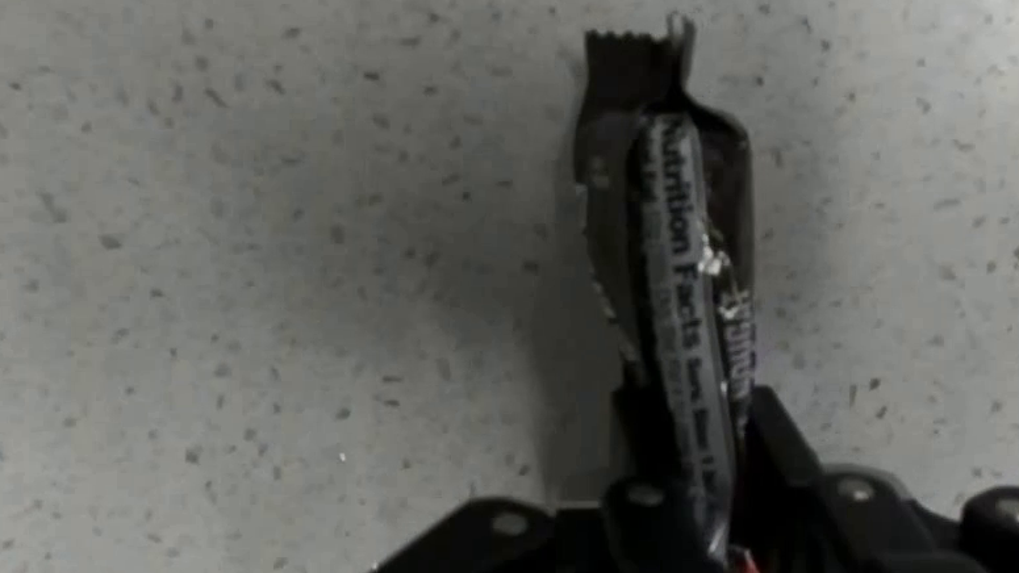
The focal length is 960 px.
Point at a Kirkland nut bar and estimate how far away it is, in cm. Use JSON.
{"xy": [662, 154], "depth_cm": 13.6}
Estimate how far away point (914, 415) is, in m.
0.174
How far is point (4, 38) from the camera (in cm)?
17.7
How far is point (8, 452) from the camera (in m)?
0.201
